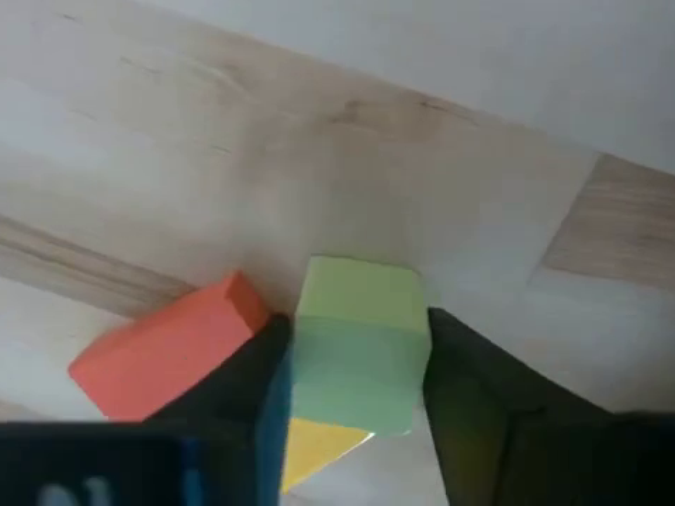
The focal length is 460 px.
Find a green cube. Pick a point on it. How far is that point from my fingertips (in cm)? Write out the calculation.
Where the fingertips would meet: at (349, 334), depth: about 10.9 cm
Green cube: at (360, 335), depth: about 9.2 cm
Ahead = object depth - fingertip depth = 9.2 - 10.9 = -1.7 cm
Right of the fingertips: about 0.1 cm
Down from the fingertips: about -0.3 cm
Distance = sqrt(ahead^2 + right^2 + down^2) = sqrt((-1.7)^2 + 0.1^2 + (-0.3)^2) = 1.7 cm
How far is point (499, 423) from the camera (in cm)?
6.3
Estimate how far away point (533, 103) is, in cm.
9.9
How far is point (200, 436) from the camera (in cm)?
4.8
